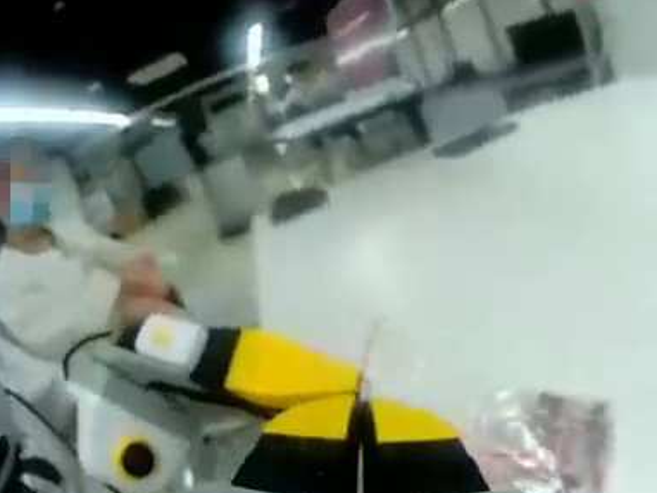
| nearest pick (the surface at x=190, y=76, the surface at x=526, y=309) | surface at x=526, y=309 |
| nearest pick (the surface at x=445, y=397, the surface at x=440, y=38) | surface at x=445, y=397 |
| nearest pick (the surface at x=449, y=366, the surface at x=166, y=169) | surface at x=449, y=366 |
